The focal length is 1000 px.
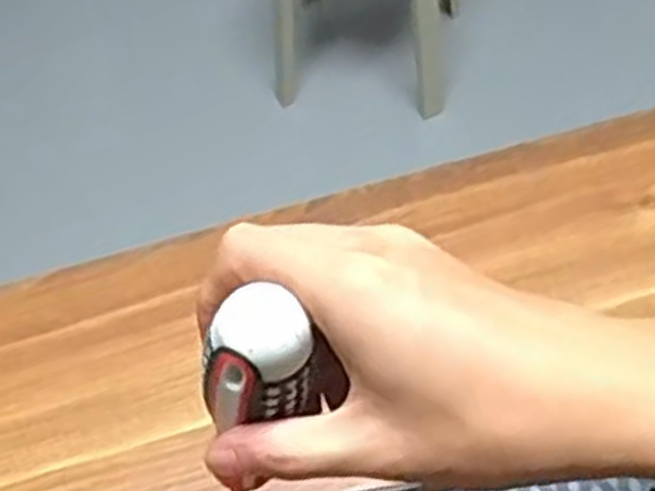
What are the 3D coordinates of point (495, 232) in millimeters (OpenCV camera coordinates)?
(100, -8, 596)

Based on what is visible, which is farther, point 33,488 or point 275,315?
point 33,488

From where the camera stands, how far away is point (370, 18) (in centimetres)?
184.1

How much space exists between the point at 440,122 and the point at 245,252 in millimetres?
1636

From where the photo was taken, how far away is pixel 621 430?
0.281 metres

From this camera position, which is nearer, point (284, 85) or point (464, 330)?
point (464, 330)

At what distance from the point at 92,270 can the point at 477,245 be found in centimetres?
23.0

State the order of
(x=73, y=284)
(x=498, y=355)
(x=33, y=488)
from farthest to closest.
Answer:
(x=73, y=284) > (x=33, y=488) > (x=498, y=355)

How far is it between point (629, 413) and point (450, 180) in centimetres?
36.1

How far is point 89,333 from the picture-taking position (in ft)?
1.895

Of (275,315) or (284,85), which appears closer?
(275,315)

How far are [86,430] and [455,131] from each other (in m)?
1.448

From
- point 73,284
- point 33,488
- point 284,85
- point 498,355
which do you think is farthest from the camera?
point 284,85

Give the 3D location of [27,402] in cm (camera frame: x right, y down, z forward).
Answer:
(-16.7, 8.8, 55.7)

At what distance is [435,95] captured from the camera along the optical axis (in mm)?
1635

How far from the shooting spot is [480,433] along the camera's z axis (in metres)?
0.286

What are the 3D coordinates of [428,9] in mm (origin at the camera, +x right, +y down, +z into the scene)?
(153, -358, 1521)

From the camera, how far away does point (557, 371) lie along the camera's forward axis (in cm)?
28.5

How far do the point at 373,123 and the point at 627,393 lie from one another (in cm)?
169.9

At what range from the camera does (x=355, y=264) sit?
0.300 metres

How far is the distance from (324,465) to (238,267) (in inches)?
2.60

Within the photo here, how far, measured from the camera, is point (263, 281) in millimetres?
310

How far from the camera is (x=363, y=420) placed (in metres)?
0.302
